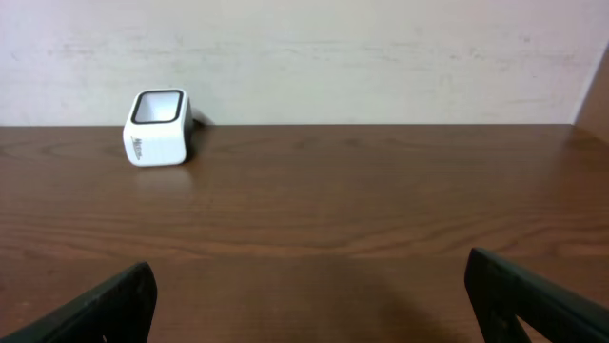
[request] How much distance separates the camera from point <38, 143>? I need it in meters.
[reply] Looks like 0.551 meters.
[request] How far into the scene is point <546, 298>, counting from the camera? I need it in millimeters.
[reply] The camera is 65 millimeters from point <546, 298>.
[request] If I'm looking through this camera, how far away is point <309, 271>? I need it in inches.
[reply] It's roughly 12.1 inches from the lens.
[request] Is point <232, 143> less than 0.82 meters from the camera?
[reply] Yes.
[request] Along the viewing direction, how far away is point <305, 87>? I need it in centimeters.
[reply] Around 57.5 centimeters.
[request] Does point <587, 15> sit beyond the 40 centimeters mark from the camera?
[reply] Yes.
